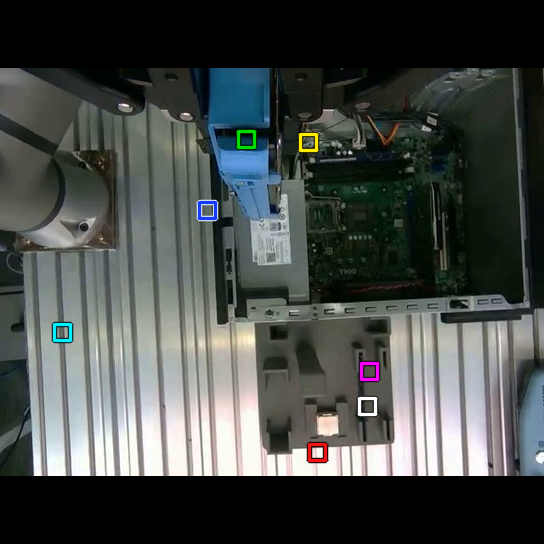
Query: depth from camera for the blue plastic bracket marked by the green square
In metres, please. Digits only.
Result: 0.120
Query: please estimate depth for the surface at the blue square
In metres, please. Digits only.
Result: 0.540
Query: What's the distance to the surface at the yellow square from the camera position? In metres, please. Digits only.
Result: 0.518
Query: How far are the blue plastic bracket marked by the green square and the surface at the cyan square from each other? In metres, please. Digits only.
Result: 0.565
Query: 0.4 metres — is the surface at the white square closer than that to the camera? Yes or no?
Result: no
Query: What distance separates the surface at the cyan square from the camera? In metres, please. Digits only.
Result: 0.547
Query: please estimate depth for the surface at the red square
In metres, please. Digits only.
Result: 0.537
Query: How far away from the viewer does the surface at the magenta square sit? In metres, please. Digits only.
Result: 0.525
